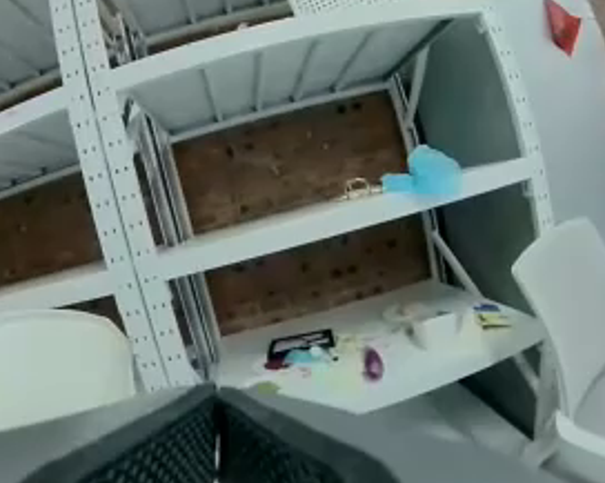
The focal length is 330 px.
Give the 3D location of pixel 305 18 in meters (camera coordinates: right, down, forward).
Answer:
(0.025, -0.471, 0.642)

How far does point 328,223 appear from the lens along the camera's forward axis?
691 mm

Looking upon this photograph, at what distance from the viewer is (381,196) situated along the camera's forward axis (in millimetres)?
713

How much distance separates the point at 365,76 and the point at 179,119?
0.708 meters

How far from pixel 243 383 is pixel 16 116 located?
872mm

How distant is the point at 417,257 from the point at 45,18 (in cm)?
164.1

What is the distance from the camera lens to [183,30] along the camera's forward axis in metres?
1.106

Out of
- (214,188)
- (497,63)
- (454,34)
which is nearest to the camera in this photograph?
(497,63)

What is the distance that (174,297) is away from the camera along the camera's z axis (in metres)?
1.193

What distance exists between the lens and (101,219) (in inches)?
23.52

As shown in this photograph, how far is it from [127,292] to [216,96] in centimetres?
64.0

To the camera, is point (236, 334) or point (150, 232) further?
point (236, 334)

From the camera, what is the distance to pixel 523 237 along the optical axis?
0.968m

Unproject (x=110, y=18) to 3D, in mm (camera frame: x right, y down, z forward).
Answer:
(-657, -814, 932)

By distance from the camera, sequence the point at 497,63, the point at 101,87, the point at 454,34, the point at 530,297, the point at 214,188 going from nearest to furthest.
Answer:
1. the point at 101,87
2. the point at 530,297
3. the point at 497,63
4. the point at 454,34
5. the point at 214,188

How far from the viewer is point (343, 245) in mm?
1384

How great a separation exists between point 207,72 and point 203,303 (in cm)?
82.4

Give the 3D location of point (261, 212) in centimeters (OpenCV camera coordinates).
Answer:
(-15.9, -11.3, 130.4)

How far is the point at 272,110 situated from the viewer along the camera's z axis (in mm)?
1203

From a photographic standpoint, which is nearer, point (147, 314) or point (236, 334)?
point (147, 314)

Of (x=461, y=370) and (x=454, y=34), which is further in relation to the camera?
(x=454, y=34)

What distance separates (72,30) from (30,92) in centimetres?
80.6

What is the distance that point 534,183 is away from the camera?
776 mm
